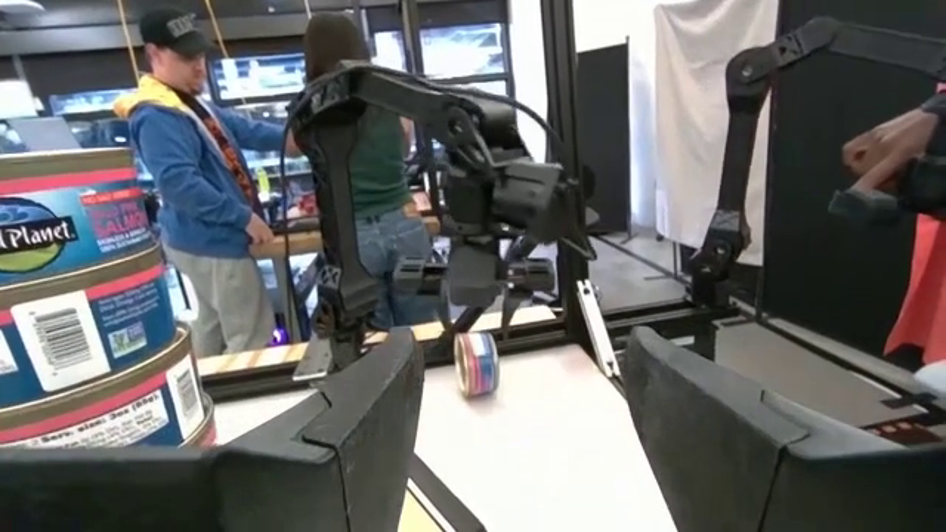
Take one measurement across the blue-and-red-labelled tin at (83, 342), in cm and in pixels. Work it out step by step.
Actual size: about 4.1 cm
Edges: (65, 273), (93, 380)
Apparent size = sqrt((93 - 65)^2 + (380 - 273)^2) = 111 px
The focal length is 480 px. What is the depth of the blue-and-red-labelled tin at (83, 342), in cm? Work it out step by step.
Depth = focal length * actual size / apparent size = 480 * 4.1 / 111 = 17.7 cm
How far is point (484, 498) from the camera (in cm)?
48.1
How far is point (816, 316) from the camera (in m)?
2.60
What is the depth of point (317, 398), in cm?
7.2
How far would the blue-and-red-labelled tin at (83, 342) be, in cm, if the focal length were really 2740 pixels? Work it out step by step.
Depth = focal length * actual size / apparent size = 2740 * 4.1 / 111 = 101.2 cm
